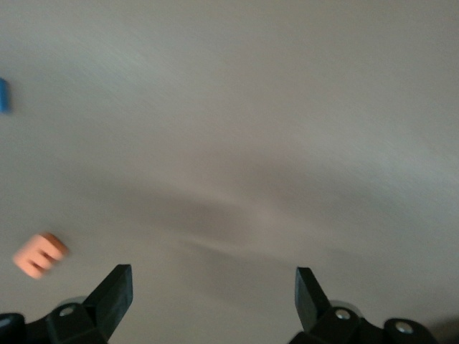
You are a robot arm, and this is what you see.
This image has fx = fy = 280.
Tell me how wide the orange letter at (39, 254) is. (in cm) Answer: 3.7 cm.
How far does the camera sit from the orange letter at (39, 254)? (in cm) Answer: 20.9 cm.
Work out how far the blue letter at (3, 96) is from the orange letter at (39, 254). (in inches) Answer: 4.6 in.
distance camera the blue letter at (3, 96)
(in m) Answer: 0.192 m.
